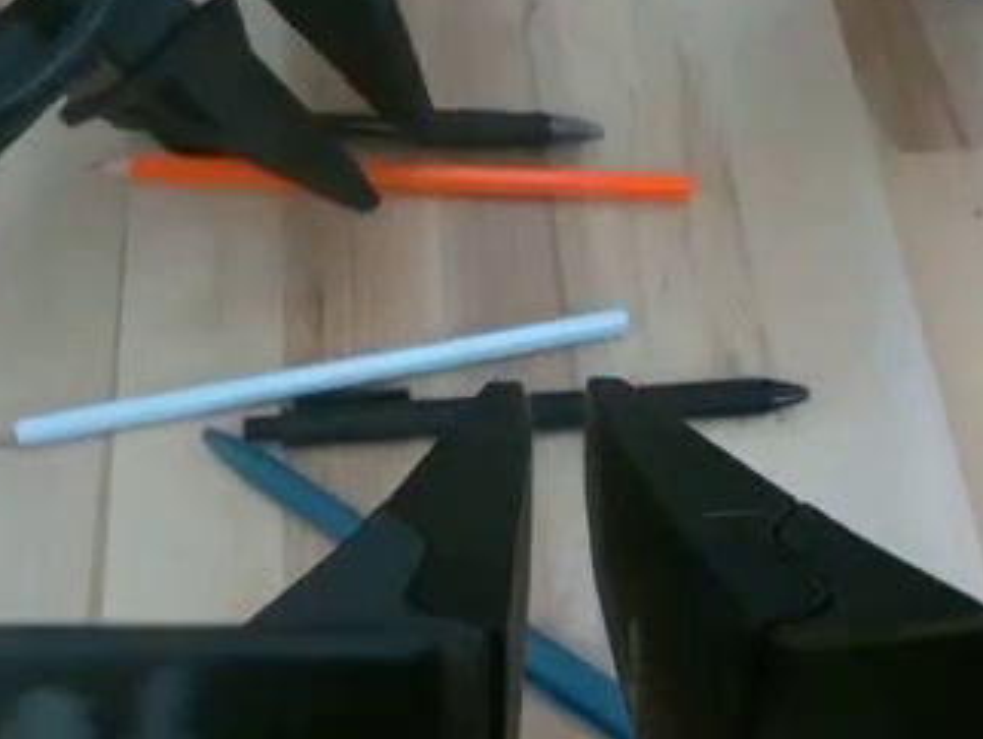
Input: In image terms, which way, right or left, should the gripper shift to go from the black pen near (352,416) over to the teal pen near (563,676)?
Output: right
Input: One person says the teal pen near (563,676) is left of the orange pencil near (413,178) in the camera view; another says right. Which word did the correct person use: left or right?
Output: right
